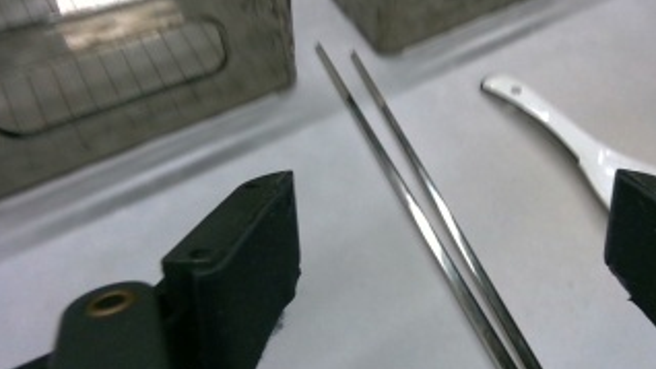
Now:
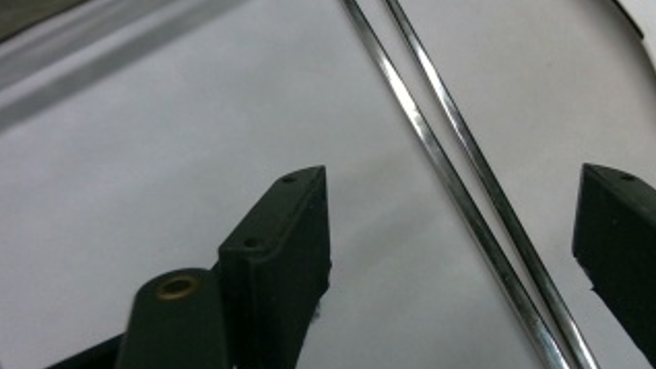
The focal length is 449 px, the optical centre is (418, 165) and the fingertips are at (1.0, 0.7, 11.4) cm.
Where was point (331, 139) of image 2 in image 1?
[350, 225]
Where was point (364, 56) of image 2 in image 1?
[378, 169]
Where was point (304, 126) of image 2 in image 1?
[331, 216]
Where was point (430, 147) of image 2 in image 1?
[427, 236]
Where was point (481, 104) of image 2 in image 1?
[465, 204]
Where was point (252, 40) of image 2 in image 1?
[299, 156]
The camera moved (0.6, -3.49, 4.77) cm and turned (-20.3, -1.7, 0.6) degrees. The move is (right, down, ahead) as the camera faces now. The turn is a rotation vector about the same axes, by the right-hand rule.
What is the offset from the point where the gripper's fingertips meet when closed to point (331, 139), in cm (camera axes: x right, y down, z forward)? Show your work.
Same point in image 1: (350, 225)
Lens distortion: small
Without the rotation = (350, 225) rotated by (20.3, 1.7, -0.6) degrees = (363, 65)
Shift in y = 65 − 139 = -74 px
Pixels from centre = 65 − 165 = -100 px
Depth = (focal length × move down − pixels from centre × move ahead) ÷ shift = (449 × (-3.49) − (-100) × 4.77) ÷ (-74) = (-1567.01 − (-477)) ÷ (-74) = -1090.01 ÷ (-74) = 14.7 cm
Right of the camera = (x − centre x) × depth ÷ focal length = (331 − 418) × 14.7 ÷ 449 = -2.8 cm
Down from the camera = (y − centre y) × depth ÷ focal length = (139 − 165) × 14.7 ÷ 449 = -0.9 cm
Offset = (right, down, depth) − fingertips = (-2.8, -0.9, 14.7) − (1.0, 0.7, 11.4) = (-3.8, -1.6, 3.3) cm
Is that point where the fingertips would close? no
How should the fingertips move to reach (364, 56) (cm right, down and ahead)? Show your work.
Same point in image 1: (378, 169)
Lens distortion: small
Without the rotation = (378, 169) rotated by (20.3, 1.7, -0.6) degrees = (389, 4)
Shift in y = 4 − 56 = -52 px
Pixels from centre = 4 − 165 = -161 px
Depth = (focal length × move down − pixels from centre × move ahead) ÷ shift = (449 × (-3.49) − (-161) × 4.77) ÷ (-52) = (-1567.01 − (-767.97)) ÷ (-52) = -799.04 ÷ (-52) = 15.4 cm
Right of the camera = (x − centre x) × depth ÷ focal length = (364 − 418) × 15.4 ÷ 449 = -1.9 cm
Down from the camera = (y − centre y) × depth ÷ focal length = (56 − 165) × 15.4 ÷ 449 = -3.7 cm
Offset = (right, down, depth) − fingertips = (-1.9, -3.7, 15.4) − (1.0, 0.7, 11.4) = (-2.9, -4.4, 4.0) cm
Is that point where the fingertips would close? no
